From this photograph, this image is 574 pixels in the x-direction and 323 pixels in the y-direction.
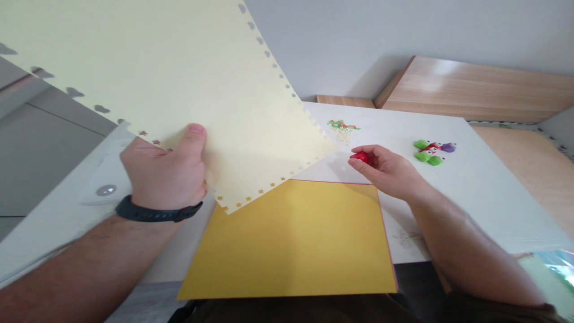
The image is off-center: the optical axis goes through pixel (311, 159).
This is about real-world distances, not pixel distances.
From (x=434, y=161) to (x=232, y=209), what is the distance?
0.458 m

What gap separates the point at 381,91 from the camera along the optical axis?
0.901m

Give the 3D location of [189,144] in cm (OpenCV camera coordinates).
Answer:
(-14.1, -2.3, 16.1)

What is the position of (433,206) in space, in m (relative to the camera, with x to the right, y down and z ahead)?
(0.165, 0.085, 0.188)

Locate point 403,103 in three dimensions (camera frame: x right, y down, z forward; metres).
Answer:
(0.574, -0.458, 0.864)

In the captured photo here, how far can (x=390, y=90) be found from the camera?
80.0cm

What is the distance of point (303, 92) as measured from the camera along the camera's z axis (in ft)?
2.993

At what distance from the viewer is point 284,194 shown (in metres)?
0.264

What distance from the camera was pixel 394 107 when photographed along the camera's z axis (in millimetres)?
877

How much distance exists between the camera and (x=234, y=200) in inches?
7.14

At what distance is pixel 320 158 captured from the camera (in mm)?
240

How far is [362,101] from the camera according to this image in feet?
3.118

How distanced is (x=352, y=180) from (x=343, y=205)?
75 mm

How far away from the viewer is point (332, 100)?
2.946 ft

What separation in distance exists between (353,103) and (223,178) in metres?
0.992

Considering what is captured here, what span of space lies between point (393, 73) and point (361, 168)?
0.956m
